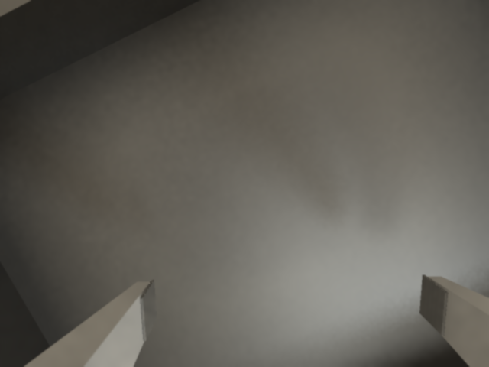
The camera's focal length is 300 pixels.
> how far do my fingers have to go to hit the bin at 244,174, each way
0.018 metres to the left, then 0.045 metres up, then 0.038 metres forward.
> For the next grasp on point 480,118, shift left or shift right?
Right.
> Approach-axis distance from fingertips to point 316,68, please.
0.036 metres.
